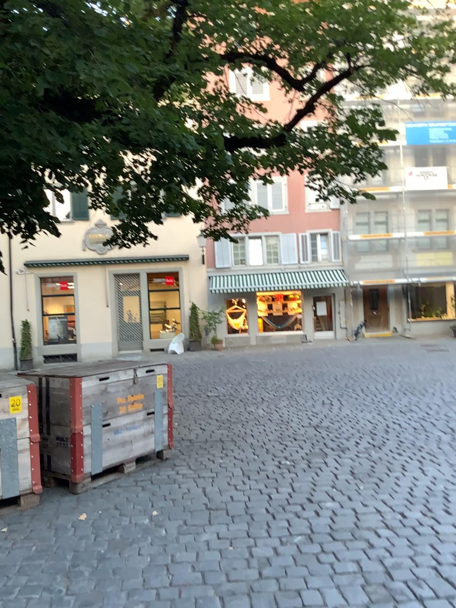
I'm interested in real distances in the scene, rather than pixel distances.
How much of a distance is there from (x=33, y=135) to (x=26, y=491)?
2768 millimetres

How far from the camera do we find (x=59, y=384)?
4273 millimetres

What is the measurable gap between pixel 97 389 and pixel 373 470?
2.44m

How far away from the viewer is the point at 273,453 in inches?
189

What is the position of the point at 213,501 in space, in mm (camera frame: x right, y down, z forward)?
(-98, 1516, 3746)

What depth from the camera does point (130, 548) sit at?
3.06m

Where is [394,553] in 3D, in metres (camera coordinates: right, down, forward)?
(0.96, 1.47, 2.89)

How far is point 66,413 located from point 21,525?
96 centimetres

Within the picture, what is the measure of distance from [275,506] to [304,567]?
84cm

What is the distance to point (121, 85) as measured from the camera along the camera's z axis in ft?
11.7

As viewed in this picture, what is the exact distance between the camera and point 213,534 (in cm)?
321

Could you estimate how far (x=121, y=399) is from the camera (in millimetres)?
4590

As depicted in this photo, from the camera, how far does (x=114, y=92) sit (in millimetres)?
3611

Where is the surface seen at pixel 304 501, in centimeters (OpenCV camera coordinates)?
(56, 149, 368)

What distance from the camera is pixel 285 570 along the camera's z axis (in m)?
2.77

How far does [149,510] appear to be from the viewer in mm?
3605
